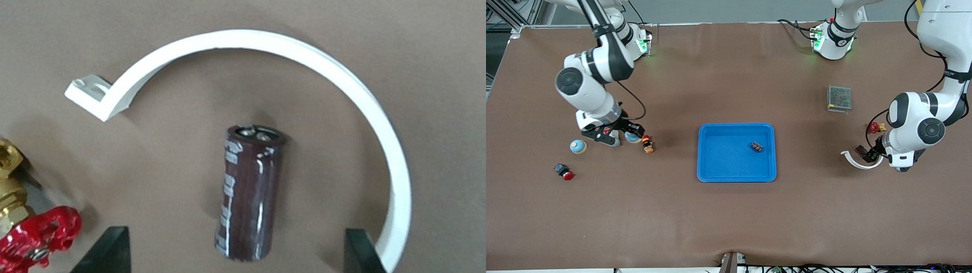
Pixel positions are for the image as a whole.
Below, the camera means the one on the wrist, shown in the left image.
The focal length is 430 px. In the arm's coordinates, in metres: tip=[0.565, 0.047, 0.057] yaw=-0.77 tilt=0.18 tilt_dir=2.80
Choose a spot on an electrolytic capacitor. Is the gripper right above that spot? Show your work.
Electrolytic capacitor: at (250, 194)
Spot straight below the gripper: (253, 216)
Gap right in the image ≈ -0.002 m
Gap up in the image ≈ 0.011 m
Image right, in the arm's axes = (cos(yaw), sin(yaw)) = (cos(-0.77), sin(-0.77)) = (0.718, -0.696)
Image up, in the arm's axes = (-sin(yaw), cos(yaw)) = (0.696, 0.718)
Move = gap right * image right + gap up * image up = -0.002 * (0.718, -0.696) + 0.011 * (0.696, 0.718) = (0.006, 0.009) m
New position = tip + move = (0.565, 0.047) + (0.006, 0.009) = (0.571, 0.056) m
Distance to move = sqrt(0.006^2 + 0.009^2) = 0.011 m
Lined up (within 0.02 m)? 0.011 < 0.02, so yes
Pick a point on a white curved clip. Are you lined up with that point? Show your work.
White curved clip: at (271, 45)
Spot straight below the gripper: (253, 216)
Gap right in the image ≈ 0.008 m
Gap up in the image ≈ 0.079 m
Image right, in the arm's axes = (cos(yaw), sin(yaw)) = (cos(-0.77), sin(-0.77)) = (0.718, -0.696)
Image up, in the arm's axes = (-sin(yaw), cos(yaw)) = (0.696, 0.718)
Move = gap right * image right + gap up * image up = 0.008 * (0.718, -0.696) + 0.079 * (0.696, 0.718) = (0.061, 0.051) m
New position = tip + move = (0.565, 0.047) + (0.061, 0.051) = (0.626, 0.098) m
Distance to move = sqrt(0.061^2 + 0.051^2) = 0.080 m
Lined up (within 0.02 m)? 0.080 >= 0.02, so no
